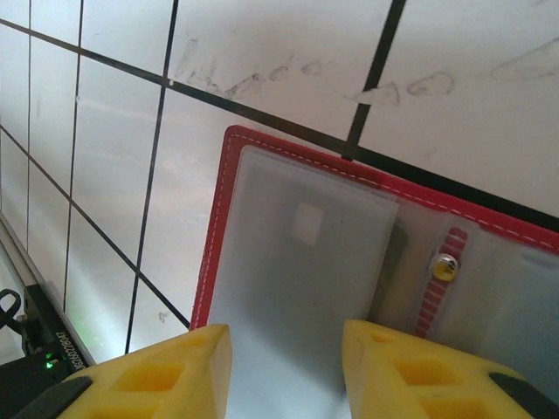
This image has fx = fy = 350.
pixel (225, 243) camera range: 12.7 centimetres.
sensor-to-pixel (232, 323) distance: 12.6 centimetres.
real distance pixel (114, 335) to pixel (232, 323): 13.1 centimetres.
nearest to cam (pixel (357, 174)|pixel (529, 136)): Pixel (529, 136).
camera depth of pixel (461, 127): 7.8 centimetres.
camera-to-pixel (114, 335) distance: 21.7 centimetres.
